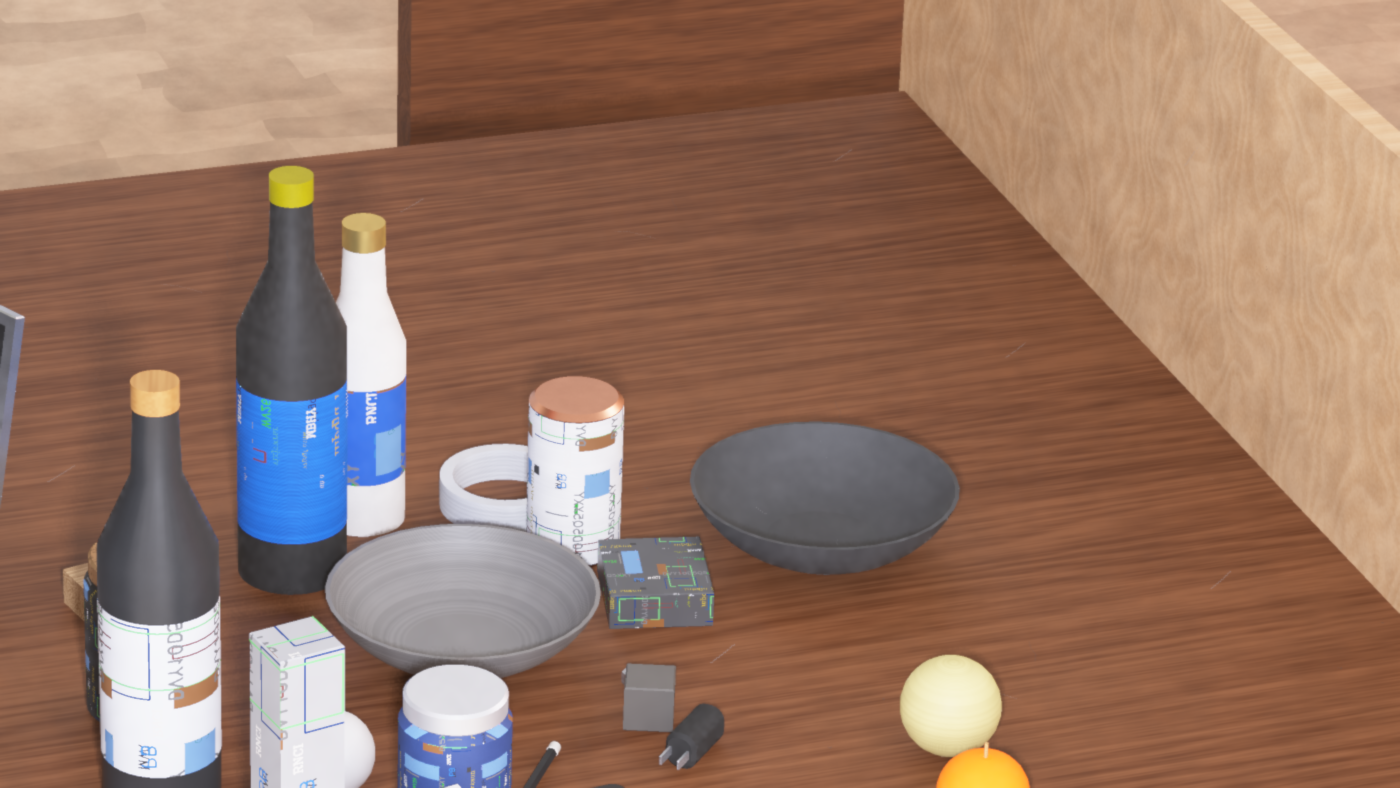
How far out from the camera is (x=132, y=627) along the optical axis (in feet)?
9.787

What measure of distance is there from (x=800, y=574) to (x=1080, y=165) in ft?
1.860

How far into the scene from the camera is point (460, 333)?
12.109ft

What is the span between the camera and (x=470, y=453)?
3.466 m

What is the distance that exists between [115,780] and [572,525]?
0.442 m

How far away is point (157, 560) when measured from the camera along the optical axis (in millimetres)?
2963

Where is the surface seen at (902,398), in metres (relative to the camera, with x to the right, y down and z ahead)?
(0.152, 0.003, 3.620)

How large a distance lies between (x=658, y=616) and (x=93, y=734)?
1.321ft

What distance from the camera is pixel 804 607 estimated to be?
3333 mm

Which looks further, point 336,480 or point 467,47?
point 467,47

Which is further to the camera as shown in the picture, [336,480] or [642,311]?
[642,311]

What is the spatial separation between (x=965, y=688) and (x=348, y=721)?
0.401 m

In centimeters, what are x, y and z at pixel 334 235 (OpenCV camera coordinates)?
(-29.1, -12.6, 383.8)

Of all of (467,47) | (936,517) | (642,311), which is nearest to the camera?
(936,517)

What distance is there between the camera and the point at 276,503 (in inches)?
129.56

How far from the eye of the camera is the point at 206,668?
9.886ft

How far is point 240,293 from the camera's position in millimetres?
3739

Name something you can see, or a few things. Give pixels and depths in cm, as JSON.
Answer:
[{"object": "bottle", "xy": [291, 407], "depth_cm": 325.6}, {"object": "ball", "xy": [950, 705], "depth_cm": 312.3}]
